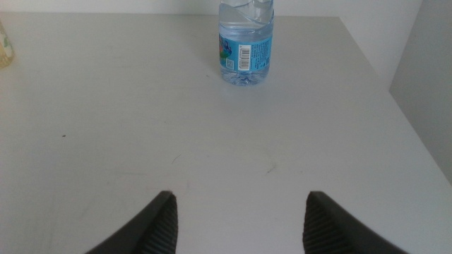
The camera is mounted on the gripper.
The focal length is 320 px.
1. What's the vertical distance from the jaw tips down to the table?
12.4 centimetres
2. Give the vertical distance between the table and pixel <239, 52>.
5.1 centimetres
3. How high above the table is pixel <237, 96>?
0.0 centimetres
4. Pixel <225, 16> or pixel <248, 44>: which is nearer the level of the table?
Pixel <248, 44>
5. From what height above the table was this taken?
22.4 centimetres
